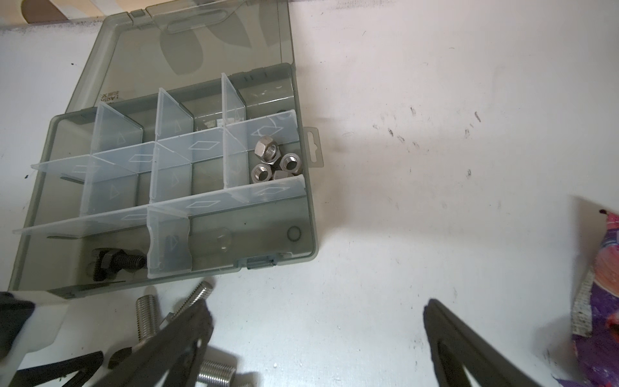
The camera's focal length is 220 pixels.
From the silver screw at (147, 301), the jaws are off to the right as seen in the photo.
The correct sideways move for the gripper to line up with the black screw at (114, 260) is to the left.
